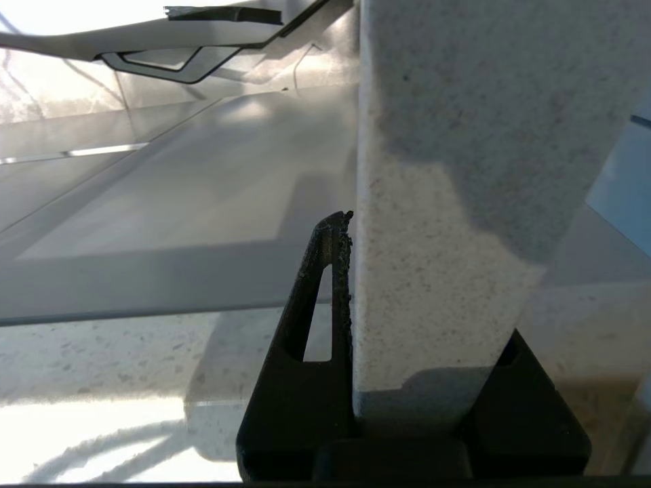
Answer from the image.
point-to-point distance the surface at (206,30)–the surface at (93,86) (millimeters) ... 390
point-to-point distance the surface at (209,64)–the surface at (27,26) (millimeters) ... 272
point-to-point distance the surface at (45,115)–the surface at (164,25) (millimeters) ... 450
